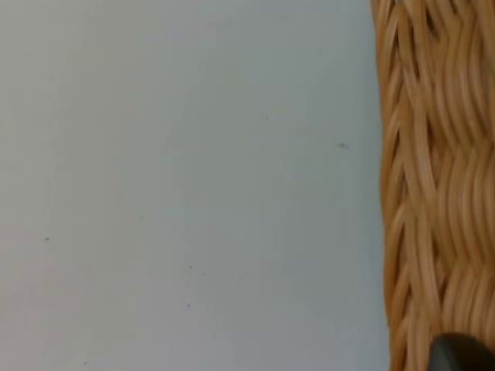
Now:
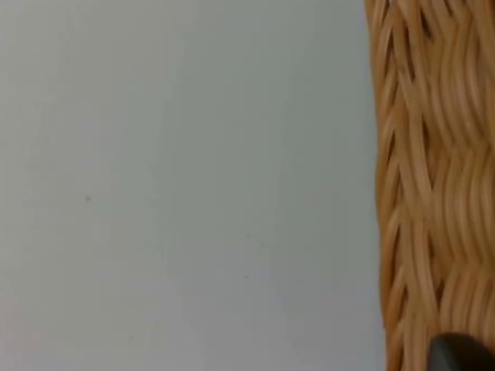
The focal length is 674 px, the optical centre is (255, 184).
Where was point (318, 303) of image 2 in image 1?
[251, 329]
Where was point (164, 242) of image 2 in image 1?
[113, 281]
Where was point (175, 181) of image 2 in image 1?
[122, 227]
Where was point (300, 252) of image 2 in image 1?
[234, 285]
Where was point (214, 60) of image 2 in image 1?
[154, 120]
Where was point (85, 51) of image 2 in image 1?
[40, 117]
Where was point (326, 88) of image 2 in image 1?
[254, 142]
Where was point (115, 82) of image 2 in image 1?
[67, 143]
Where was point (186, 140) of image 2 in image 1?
[131, 191]
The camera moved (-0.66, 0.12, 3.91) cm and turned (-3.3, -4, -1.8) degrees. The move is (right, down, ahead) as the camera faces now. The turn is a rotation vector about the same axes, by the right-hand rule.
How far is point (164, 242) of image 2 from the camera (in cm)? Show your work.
In image 1: (113, 281)
Lens distortion: small
With the camera's turn undone = (113, 281) rotated by (3.3, 4, 1.8) degrees = (160, 237)
Shift in y = 237 - 242 = -5 px, too small to triangulate
Estimated depth: about 23.7 cm
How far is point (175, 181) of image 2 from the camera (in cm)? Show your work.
In image 1: (122, 227)
Lens distortion: small
With the camera's turn undone = (122, 227) rotated by (3.3, 4, 1.8) degrees = (170, 184)
Shift in x = 170 - 175 = -5 px, too small to triangulate
Estimated depth: about 24.1 cm
